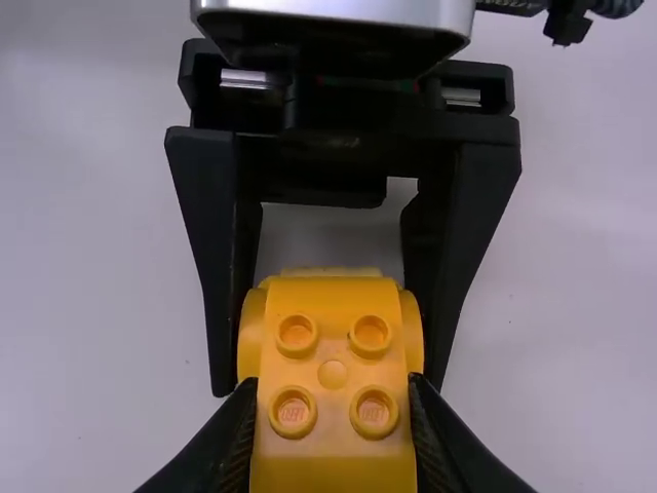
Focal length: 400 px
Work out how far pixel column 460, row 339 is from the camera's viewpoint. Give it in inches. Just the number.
5.9
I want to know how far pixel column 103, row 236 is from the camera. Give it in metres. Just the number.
0.171
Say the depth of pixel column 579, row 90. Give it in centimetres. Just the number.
23.6
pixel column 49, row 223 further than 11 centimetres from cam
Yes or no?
Yes.
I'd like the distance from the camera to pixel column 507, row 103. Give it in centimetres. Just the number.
11.8
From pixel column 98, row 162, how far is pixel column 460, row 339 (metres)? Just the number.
0.185
